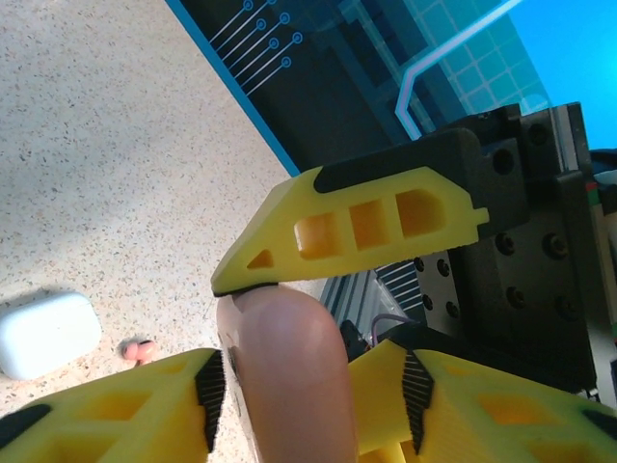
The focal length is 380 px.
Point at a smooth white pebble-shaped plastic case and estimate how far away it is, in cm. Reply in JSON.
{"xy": [54, 330], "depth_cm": 23.3}
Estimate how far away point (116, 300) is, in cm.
29.8
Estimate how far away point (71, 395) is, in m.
0.067
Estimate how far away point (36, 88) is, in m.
0.327
